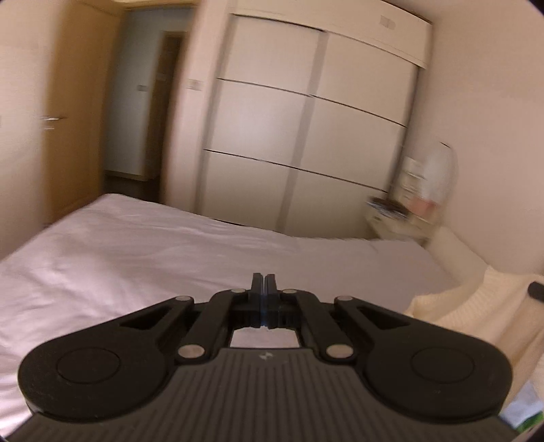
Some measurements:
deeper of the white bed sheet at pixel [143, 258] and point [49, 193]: Point [49, 193].
